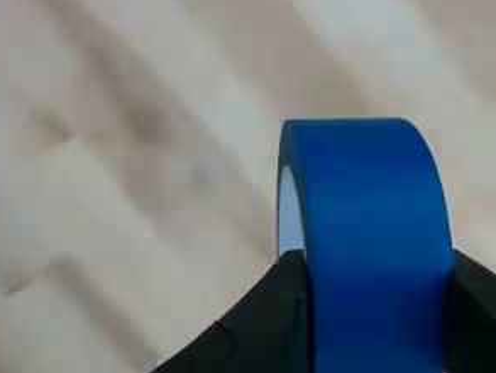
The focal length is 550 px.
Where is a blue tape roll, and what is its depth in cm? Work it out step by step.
Location: (361, 205)
Edges: (309, 266), (452, 250)
Size in pixels = √((452 − 309)² + (266 − 250)²) = 144 px
Physical size ≈ 2.6 cm
Distance from the camera = focal length × physical size / size in pixels = 550 × 2.6 / 144 = 9.9 cm
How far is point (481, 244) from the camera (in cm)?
31.3
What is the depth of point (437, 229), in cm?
10.0
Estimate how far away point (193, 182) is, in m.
0.299
